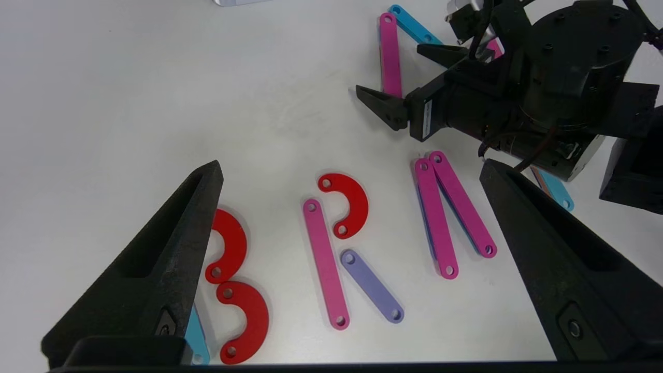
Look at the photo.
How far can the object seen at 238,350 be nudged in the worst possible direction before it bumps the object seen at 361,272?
8 cm
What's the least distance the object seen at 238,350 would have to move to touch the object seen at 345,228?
9 cm
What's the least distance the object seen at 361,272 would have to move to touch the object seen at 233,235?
9 cm
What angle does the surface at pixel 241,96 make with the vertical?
90 degrees
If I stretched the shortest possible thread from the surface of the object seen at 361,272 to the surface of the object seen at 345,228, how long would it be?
1 cm
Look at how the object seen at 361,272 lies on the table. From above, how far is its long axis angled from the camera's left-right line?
50 degrees
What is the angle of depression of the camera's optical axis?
73 degrees
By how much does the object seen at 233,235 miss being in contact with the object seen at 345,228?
9 cm
